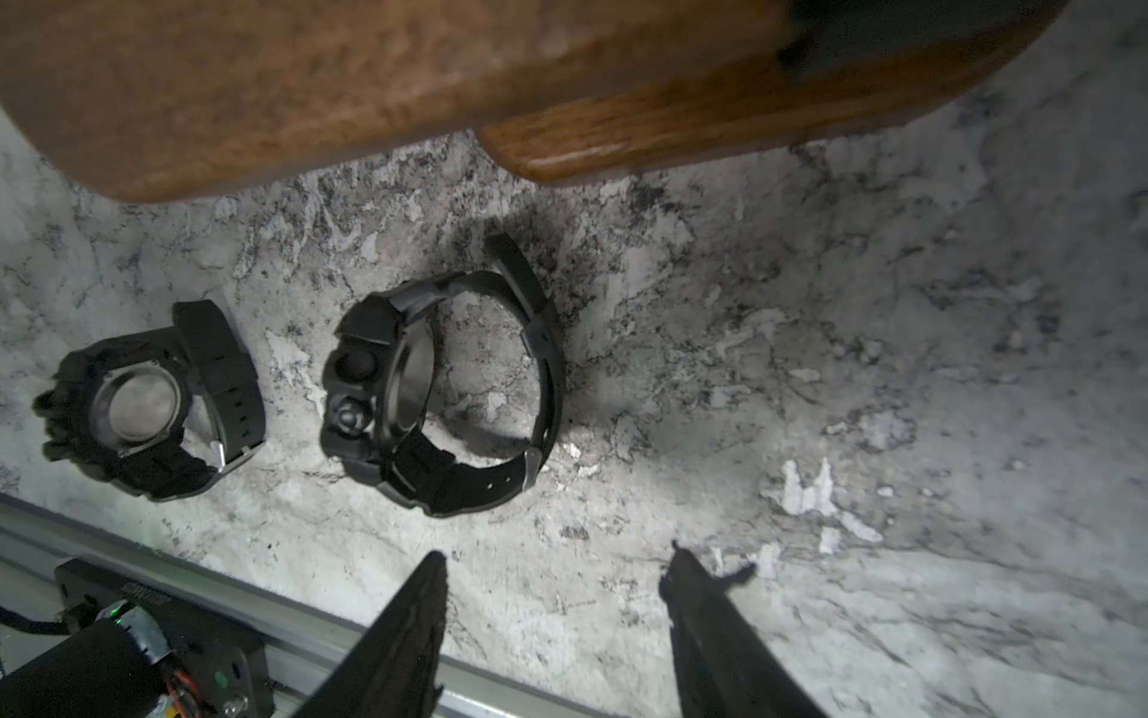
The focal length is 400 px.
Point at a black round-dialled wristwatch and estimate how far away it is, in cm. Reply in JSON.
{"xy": [380, 365], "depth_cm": 10.8}
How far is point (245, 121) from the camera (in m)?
0.061
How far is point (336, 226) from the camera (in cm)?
16.2
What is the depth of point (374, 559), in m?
0.187
